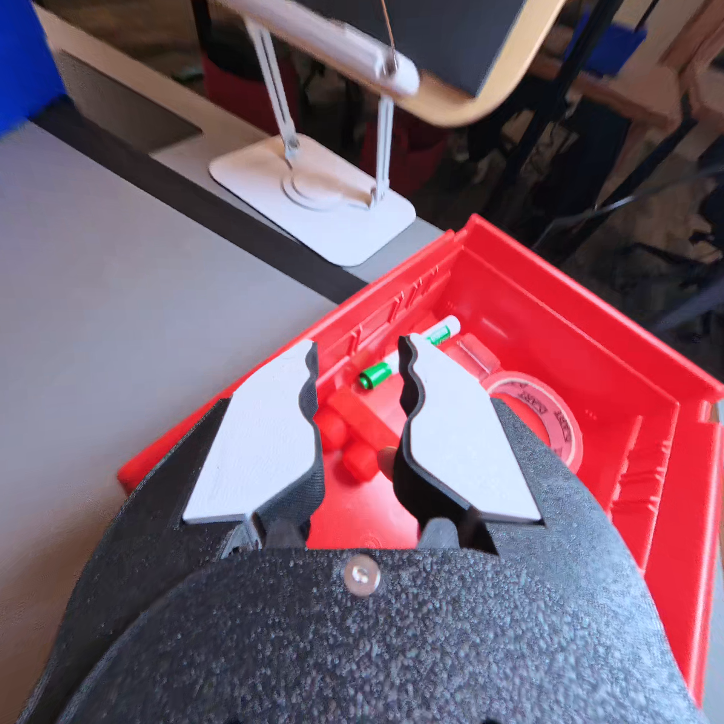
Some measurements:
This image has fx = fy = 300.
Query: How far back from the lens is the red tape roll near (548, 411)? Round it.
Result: It's about 11 in away.
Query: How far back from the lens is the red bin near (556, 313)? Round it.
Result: It's about 10 in away.
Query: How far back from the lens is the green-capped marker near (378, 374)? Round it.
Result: It's about 10 in away.
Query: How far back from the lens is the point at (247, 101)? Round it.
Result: It's about 60 in away.
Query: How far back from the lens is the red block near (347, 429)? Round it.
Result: It's about 9 in away.
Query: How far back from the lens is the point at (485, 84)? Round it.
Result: It's about 8 in away.
